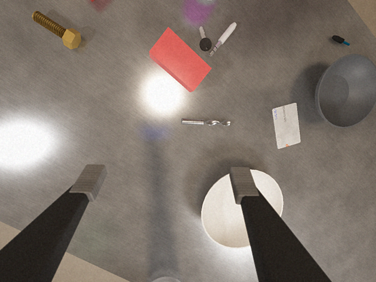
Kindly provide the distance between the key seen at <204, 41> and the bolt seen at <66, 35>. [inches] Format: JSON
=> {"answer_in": 8.5}
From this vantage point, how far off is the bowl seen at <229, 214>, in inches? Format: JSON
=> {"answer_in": 15.6}
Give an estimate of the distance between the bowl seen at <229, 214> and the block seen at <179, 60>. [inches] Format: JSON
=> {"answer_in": 12.6}
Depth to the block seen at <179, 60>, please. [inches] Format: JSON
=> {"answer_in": 11.5}
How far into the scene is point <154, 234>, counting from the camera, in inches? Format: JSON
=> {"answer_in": 15.0}
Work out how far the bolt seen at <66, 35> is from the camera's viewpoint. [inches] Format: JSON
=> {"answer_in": 10.6}
